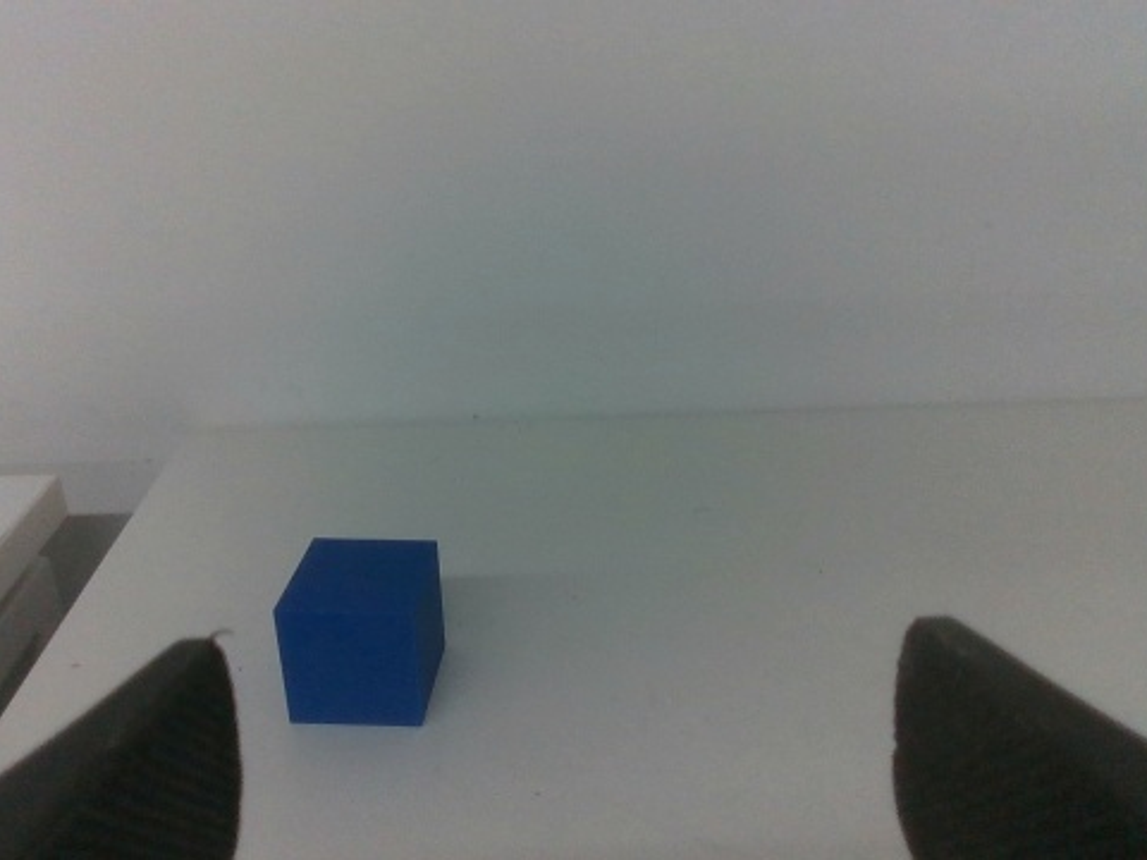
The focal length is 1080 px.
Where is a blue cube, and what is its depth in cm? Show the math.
Location: (357, 607)
Edges: (356, 722), (360, 540)
Span in pixels = √((360 - 356)² + (722 - 540)²) = 182 px
Real span ≈ 6.8 cm
Depth = focal length · real span / span in pixels = 1080 · 6.8 / 182 = 40.4 cm
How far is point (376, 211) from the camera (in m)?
0.590
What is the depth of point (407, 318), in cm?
61.8
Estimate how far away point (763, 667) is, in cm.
43.0
